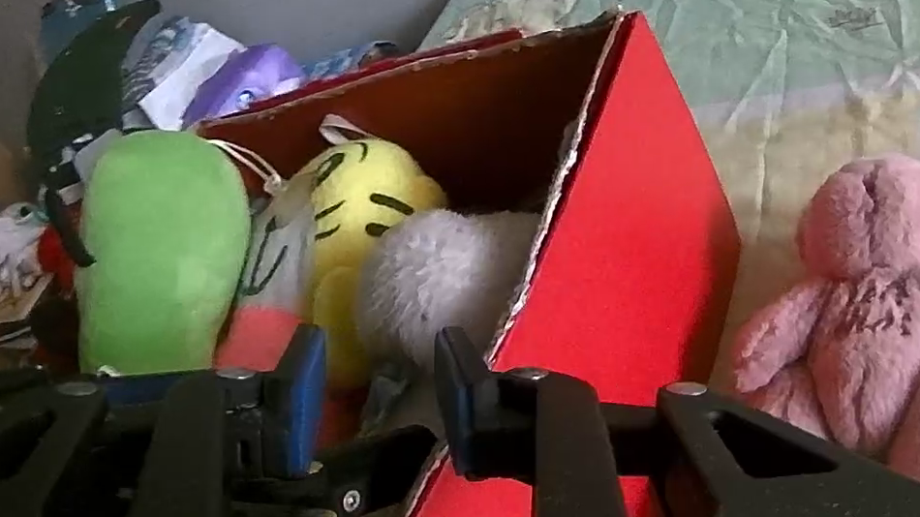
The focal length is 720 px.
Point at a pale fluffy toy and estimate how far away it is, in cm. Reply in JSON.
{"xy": [444, 267], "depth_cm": 20.2}
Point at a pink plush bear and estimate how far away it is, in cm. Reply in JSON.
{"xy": [886, 354], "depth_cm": 17.0}
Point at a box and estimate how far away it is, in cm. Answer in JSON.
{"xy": [531, 114], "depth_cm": 28.5}
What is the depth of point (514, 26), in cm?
56.8
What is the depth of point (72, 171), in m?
0.830
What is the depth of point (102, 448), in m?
0.081
